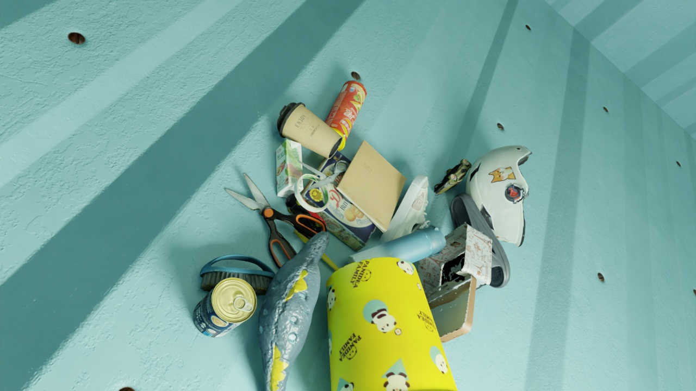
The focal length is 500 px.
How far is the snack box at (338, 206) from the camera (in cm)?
114.8
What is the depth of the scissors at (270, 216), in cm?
102.2
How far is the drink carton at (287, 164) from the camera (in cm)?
109.9
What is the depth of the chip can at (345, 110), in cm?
126.1
